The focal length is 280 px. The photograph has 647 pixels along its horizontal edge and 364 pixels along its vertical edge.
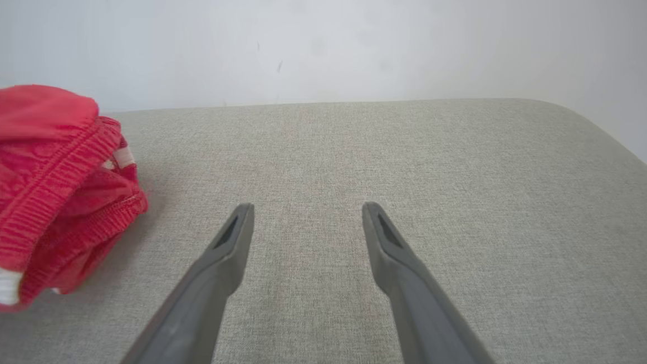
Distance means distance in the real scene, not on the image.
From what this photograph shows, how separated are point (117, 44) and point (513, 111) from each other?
616 mm

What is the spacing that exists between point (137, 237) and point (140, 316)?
5.9 cm

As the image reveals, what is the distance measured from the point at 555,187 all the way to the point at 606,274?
81 mm

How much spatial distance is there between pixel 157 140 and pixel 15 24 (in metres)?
0.442

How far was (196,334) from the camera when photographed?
0.059 meters

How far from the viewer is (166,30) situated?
0.435 m

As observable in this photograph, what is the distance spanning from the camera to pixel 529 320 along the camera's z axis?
0.152 metres

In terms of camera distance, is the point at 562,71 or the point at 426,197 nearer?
the point at 426,197

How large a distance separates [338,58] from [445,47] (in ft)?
0.573

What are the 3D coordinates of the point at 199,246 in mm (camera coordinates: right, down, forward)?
(-85, 44, 183)

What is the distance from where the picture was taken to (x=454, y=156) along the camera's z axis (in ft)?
0.846

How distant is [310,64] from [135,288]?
0.418 m

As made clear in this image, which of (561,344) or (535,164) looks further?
(535,164)

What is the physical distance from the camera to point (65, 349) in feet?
0.459

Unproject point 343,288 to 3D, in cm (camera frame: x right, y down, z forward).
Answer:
(1.2, 6.4, 16.5)

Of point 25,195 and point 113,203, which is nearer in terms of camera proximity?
point 25,195

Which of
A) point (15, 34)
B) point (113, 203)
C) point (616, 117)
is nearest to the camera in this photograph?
point (113, 203)

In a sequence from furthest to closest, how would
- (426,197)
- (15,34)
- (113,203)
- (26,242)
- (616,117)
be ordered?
(616,117)
(15,34)
(426,197)
(113,203)
(26,242)

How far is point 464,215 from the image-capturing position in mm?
205

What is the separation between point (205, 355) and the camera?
0.064m

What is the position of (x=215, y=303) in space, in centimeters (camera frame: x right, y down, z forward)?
(-2.8, 3.2, 7.0)

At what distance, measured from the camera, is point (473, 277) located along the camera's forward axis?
0.170 meters

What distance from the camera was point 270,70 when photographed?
47.8 centimetres
